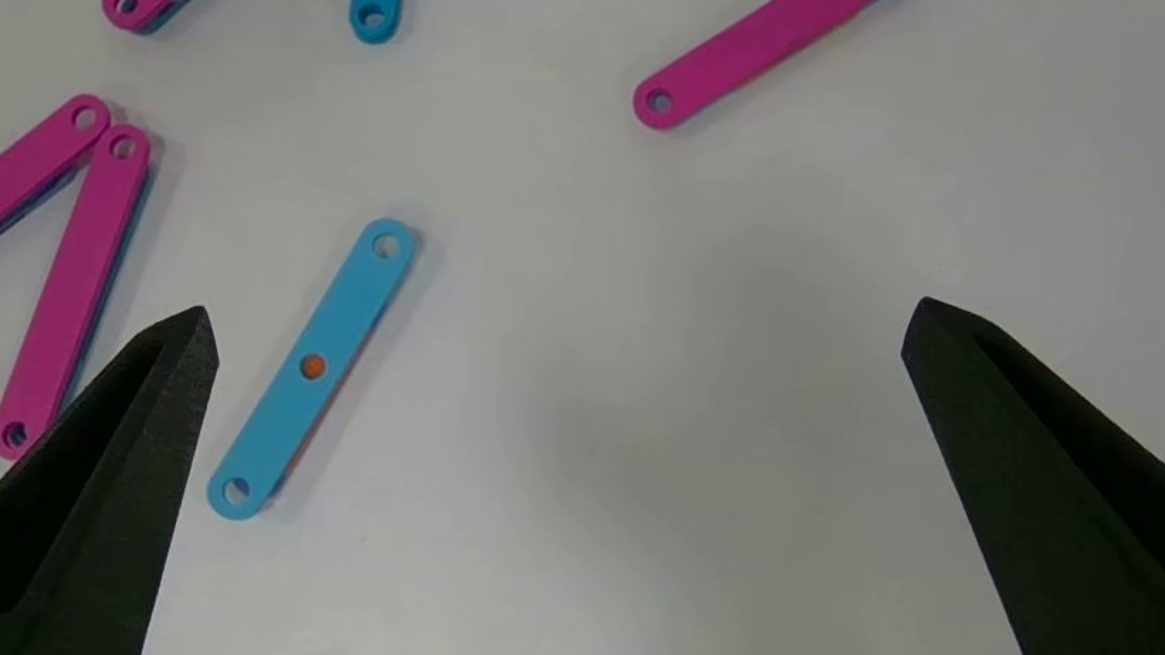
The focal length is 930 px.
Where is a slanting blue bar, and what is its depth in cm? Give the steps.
Position in the image: (246, 481)
Edges: (224, 516), (399, 223)
Size in the image = sqrt((399 - 224)^2 + (516 - 223)^2) = 341 px
Actual size: about 11.9 cm
Depth = focal length * actual size / size in the image = 930 * 11.9 / 341 = 32.5 cm
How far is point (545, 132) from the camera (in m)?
0.35
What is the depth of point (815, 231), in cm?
33.5
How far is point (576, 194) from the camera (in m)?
0.34
